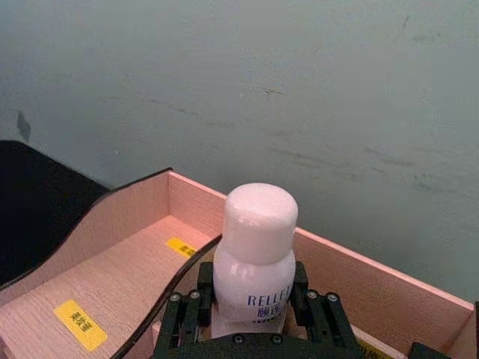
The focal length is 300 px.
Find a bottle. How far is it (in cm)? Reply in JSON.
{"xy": [253, 262], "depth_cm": 12.7}
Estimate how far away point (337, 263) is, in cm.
21.9
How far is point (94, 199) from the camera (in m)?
0.501
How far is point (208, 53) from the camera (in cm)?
32.2
